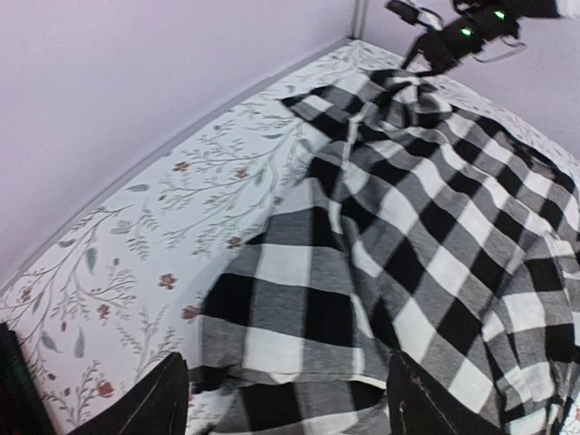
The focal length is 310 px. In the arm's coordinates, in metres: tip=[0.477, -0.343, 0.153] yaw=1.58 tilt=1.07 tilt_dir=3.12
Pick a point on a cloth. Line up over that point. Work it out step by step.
Cloth: at (423, 240)
Going straight down, the gripper lands at: (281, 390)
Gap right in the picture ≈ 0.142 m
Gap up in the picture ≈ 0.135 m
Picture right, in the arm's axes = (cos(yaw), sin(yaw)) = (cos(1.58), sin(1.58)) = (-0.009, 1.000)
Picture up, in the arm's axes = (-sin(yaw), cos(yaw)) = (-1.000, -0.009)
Move = gap right × picture right + gap up × picture up = 0.142 × (-0.009, 1.000) + 0.135 × (-1.000, -0.009) = (-0.136, 0.141) m
Target = tip + move = (0.477, -0.343) + (-0.136, 0.141) = (0.341, -0.202) m
Distance to move = √((-0.136)² + 0.141²) = 0.196 m
Lined up to begin with (within 0.02 m)? 0.196 ≥ 0.02, so no
